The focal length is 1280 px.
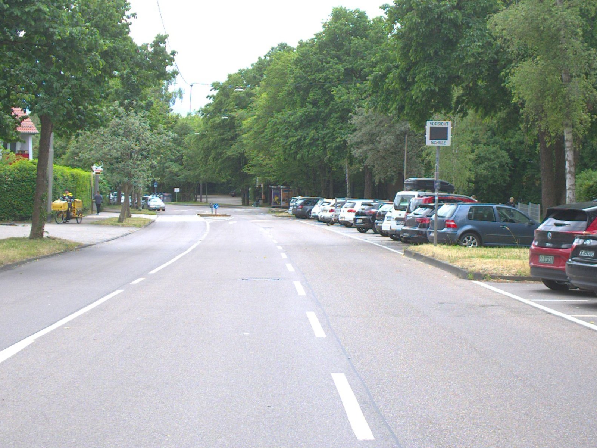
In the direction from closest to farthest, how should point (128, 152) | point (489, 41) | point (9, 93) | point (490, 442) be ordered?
point (490, 442) → point (9, 93) → point (489, 41) → point (128, 152)

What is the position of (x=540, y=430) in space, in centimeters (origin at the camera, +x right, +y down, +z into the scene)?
(160, 136, 849)

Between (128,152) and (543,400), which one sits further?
(128,152)

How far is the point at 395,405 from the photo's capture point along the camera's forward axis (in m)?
9.59

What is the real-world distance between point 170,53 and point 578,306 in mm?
20060

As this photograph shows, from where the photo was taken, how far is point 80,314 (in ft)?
55.3

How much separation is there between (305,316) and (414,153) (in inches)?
2413

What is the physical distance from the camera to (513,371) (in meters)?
11.6

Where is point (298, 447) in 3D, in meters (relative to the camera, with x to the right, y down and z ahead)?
(0.00, 1.36, 7.86)

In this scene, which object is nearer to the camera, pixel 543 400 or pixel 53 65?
pixel 543 400

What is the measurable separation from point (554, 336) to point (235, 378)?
16.1 ft

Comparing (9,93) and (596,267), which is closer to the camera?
(596,267)

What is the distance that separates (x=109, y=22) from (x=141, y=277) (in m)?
11.2

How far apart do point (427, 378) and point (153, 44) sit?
27376 mm

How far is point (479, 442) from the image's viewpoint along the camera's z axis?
798cm

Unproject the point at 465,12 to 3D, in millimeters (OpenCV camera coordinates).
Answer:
(4889, -6119, 37389)

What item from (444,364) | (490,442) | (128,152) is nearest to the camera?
(490,442)

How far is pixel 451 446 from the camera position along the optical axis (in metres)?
7.93

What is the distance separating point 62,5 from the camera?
2727 cm

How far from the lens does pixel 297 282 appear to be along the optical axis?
22871 mm

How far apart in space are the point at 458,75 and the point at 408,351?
1015 inches

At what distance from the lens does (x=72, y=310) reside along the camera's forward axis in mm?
17387

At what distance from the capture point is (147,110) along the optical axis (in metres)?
71.3
